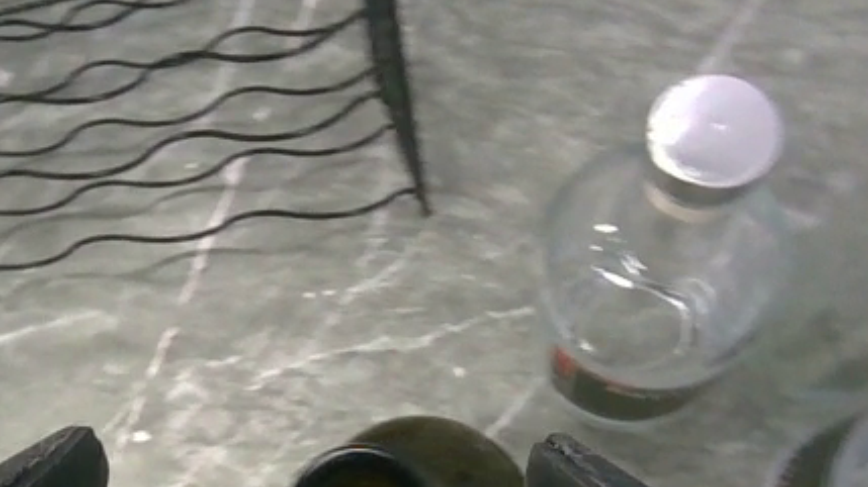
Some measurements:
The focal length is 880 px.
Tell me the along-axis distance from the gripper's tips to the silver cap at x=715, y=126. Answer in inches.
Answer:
4 inches
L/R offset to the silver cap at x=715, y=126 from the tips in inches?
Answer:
right: 4 inches
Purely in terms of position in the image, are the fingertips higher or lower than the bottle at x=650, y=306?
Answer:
lower
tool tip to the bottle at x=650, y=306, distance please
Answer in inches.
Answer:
8 inches
